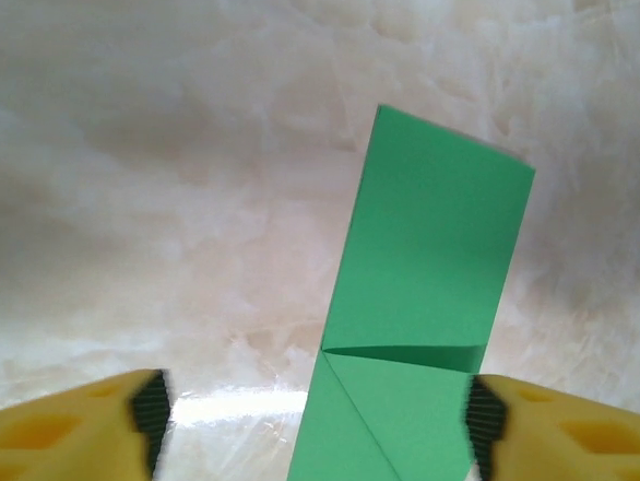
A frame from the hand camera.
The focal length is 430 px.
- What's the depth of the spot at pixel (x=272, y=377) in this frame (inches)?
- 6.2in
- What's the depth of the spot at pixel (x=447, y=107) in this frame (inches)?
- 7.0in
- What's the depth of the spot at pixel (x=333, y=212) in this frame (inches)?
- 6.3in
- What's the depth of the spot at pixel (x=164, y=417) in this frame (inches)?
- 3.7in
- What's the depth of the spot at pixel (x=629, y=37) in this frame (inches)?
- 9.3in
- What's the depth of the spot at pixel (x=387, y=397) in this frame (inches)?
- 7.5in
